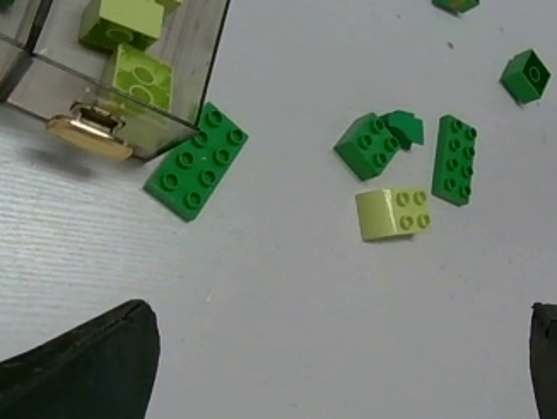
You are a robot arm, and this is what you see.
What's the actual width across the yellow-green brick at (390,211)? Roughly is fine. Don't use digits.
thirty-two millimetres
In the real world, how long is the yellow-green brick at (390,211)? Roughly is fine. Don't use digits.
forty-nine millimetres
Where along the depth axis is the yellow-green brick at (390,211), counting from the camera? Roughly is fine. Don't use digits.
four hundred fifty millimetres
